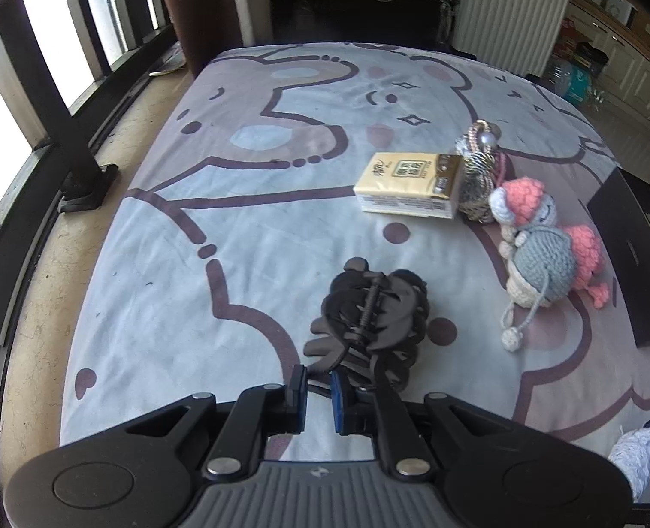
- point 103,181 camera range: 34.8 centimetres
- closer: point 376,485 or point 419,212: point 376,485
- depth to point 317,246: 23.0 centimetres
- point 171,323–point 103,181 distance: 29.0 centimetres
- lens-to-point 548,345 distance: 19.1 centimetres
